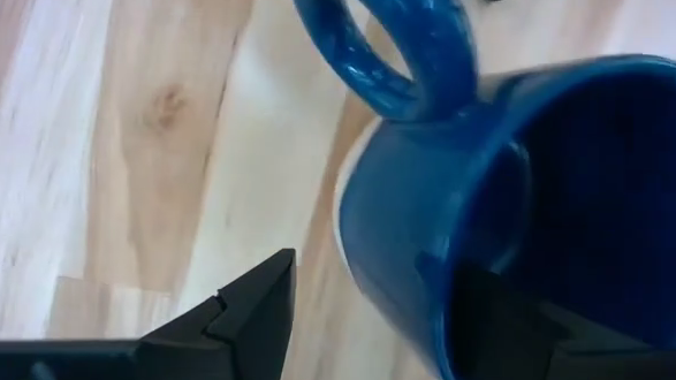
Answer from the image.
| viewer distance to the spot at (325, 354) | 0.182 metres |
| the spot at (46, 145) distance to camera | 0.129 metres |
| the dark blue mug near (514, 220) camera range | 0.152 metres |
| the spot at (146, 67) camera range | 0.135 metres |
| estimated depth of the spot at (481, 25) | 0.174 metres |
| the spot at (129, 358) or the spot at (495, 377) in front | the spot at (129, 358) |
